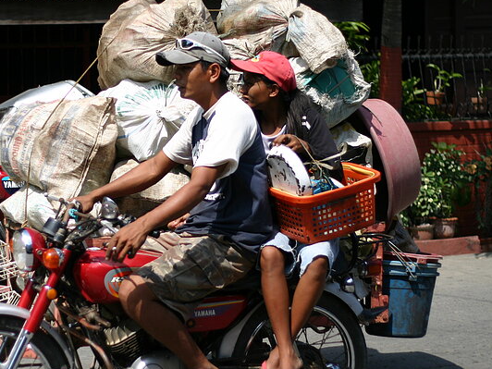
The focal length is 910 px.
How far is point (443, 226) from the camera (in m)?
9.469
